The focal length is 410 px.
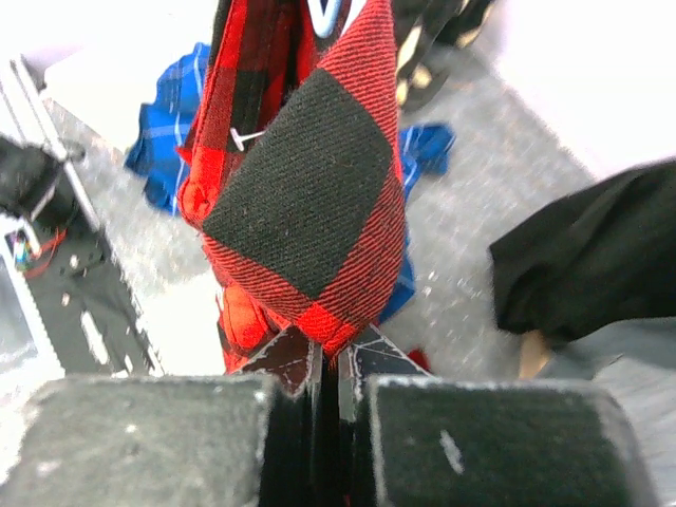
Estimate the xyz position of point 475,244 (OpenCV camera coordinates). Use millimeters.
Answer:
(206, -15, 613)

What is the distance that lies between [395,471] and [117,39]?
2.852 ft

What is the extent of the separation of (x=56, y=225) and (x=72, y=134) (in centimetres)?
16.8

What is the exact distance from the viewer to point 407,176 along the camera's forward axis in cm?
59.6

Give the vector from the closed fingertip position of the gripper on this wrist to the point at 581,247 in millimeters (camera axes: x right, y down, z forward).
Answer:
(191, -22, 169)

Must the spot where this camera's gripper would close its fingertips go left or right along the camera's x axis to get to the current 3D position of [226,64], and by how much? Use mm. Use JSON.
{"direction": "left", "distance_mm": 47}

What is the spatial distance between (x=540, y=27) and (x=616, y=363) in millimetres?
542

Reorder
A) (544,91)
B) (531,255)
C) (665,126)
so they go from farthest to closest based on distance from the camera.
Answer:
(544,91)
(665,126)
(531,255)

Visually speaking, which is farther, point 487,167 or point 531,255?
point 487,167

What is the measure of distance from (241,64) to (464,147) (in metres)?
0.561

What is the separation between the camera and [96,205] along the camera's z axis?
0.599m

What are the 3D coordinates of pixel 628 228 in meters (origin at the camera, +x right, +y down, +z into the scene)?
(0.208, -0.019, 0.291)

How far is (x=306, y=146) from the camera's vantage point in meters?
0.084

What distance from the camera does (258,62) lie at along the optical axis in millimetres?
180

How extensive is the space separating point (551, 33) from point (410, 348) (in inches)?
20.63

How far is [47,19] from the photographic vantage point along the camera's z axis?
659mm

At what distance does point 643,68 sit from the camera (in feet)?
1.770

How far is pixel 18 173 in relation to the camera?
465mm

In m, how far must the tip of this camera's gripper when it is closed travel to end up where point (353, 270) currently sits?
0.060

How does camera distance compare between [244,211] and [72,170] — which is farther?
[72,170]

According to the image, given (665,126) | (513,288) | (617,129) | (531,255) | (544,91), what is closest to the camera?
(531,255)

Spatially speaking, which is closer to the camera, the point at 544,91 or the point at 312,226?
the point at 312,226

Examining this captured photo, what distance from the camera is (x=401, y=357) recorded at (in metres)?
0.086

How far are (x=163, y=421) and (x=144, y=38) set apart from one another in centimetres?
84.4

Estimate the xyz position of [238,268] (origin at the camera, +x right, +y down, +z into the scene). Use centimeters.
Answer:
(-2.1, 0.3, 8.6)

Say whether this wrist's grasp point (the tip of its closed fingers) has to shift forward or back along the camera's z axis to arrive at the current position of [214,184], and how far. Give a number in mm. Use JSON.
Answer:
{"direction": "forward", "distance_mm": 54}

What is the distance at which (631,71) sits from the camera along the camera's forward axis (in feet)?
1.815
